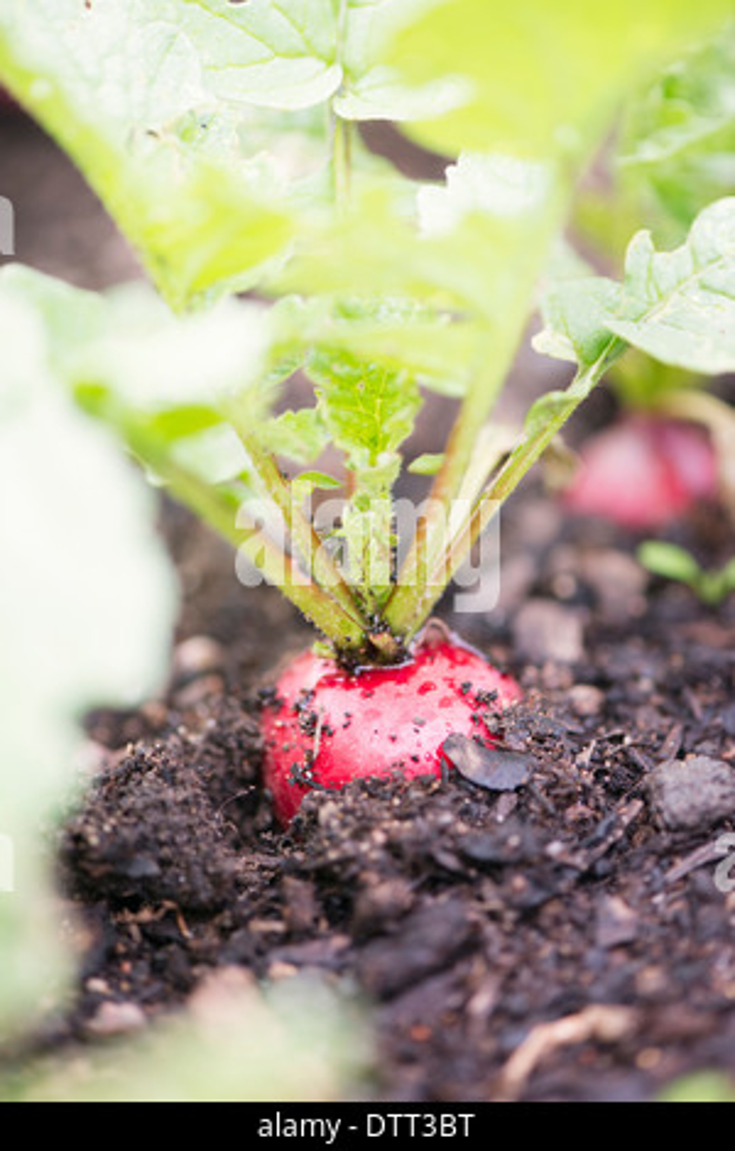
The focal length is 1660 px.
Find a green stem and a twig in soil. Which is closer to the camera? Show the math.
Green stem: at (447, 493), depth ≈ 19.3 cm
Twig in soil: at (562, 1039), depth ≈ 16.2 cm
Compare the depths: 16.2 < 19.3
Closer to the camera: twig in soil
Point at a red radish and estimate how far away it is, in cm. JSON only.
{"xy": [376, 718], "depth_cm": 19.5}
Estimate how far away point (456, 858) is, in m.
0.178
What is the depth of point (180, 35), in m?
0.194
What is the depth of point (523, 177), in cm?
19.5
